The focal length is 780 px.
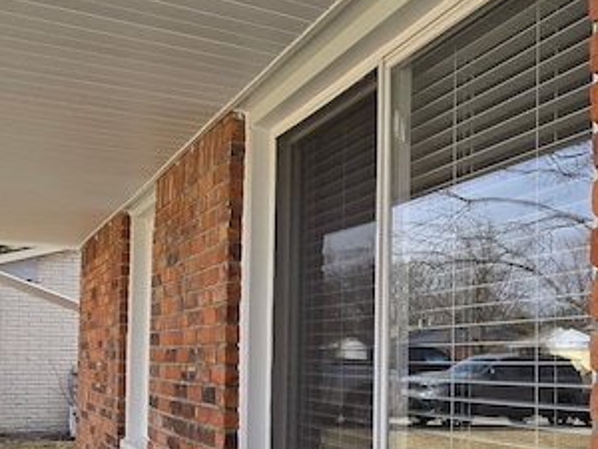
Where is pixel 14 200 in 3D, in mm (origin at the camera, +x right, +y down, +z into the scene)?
(-1797, -128, 5385)

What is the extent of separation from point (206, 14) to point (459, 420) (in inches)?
52.9

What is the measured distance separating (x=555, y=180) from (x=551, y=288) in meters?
0.23

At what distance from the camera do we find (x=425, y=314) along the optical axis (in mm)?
2039

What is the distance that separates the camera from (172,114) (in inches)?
131

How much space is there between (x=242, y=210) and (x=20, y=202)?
9.35ft

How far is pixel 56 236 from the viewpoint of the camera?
6.97 metres

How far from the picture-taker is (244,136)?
10.3 ft

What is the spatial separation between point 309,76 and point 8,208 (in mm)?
3674

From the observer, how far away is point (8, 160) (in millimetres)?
4290

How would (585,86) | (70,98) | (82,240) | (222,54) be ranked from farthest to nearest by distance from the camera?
(82,240) → (70,98) → (222,54) → (585,86)

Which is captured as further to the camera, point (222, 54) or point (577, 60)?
point (222, 54)

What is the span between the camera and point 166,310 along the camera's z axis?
152 inches

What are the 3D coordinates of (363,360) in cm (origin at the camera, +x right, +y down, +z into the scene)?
(20, 42, 236)

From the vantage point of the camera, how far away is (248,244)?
9.85 feet

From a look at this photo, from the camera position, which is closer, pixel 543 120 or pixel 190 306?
pixel 543 120

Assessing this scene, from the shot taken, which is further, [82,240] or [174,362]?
[82,240]

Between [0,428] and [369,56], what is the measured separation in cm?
1370

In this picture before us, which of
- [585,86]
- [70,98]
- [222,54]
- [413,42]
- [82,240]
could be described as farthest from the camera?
[82,240]

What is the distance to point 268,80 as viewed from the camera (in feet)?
9.43

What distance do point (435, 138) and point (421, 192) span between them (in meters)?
0.15

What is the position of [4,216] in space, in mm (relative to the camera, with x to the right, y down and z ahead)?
(-2073, -28, 5993)

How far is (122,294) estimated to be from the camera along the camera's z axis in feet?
18.0
